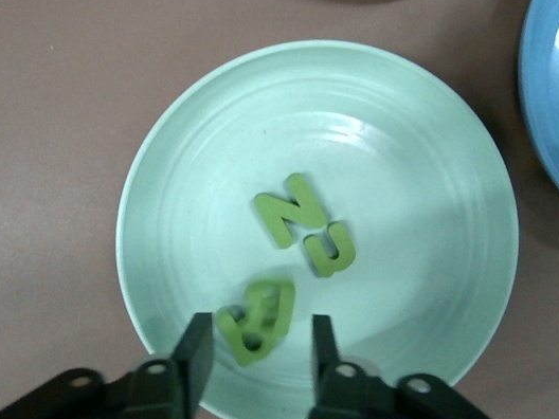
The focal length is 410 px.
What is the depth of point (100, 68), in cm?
21.4
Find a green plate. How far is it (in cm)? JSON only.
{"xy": [157, 179], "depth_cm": 20.0}
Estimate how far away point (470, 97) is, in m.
0.226
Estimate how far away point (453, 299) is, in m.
0.221
